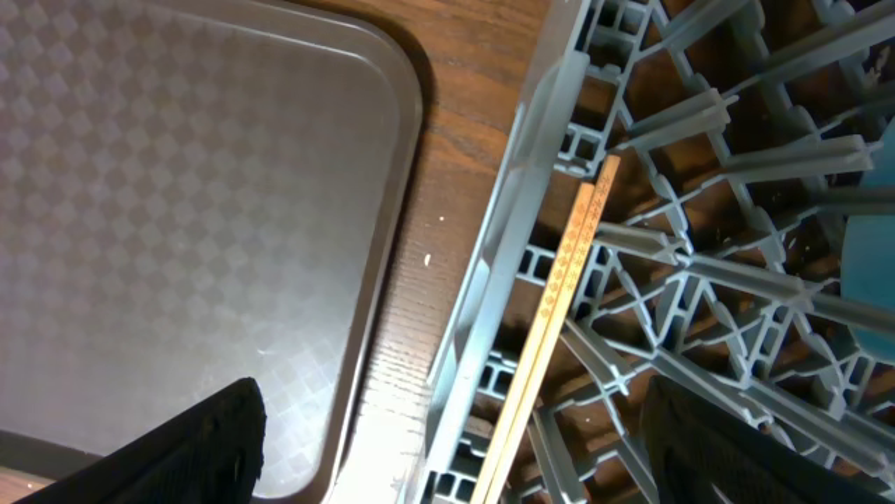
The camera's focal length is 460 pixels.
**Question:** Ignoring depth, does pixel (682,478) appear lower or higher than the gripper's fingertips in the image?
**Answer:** Lower.

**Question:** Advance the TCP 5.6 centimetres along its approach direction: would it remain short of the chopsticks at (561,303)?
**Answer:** Yes.

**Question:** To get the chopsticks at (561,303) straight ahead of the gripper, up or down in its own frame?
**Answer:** Down.

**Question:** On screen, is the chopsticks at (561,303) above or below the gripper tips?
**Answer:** Above.

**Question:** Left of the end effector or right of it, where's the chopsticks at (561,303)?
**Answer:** Right.

